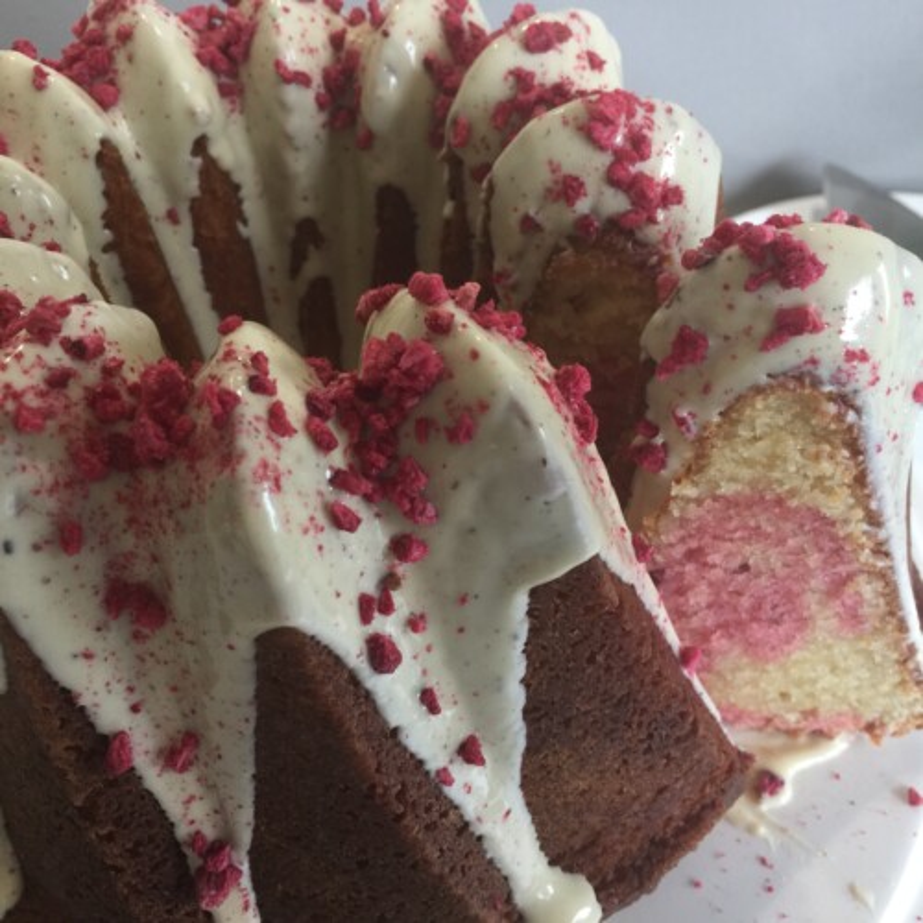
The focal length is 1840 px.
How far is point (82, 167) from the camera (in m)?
0.37
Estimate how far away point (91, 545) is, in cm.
28.9
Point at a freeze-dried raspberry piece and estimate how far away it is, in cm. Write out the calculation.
Pixel: (215, 872)
Edges: (213, 842), (216, 909)
Size in the image = sqrt((216 - 213)**2 + (909 - 842)**2) = 67 px
True size ~ 1.1 cm
Distance from the camera = focal length * true size / size in the image = 1840 * 1.1 / 67 = 30.2 cm
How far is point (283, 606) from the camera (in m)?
0.28
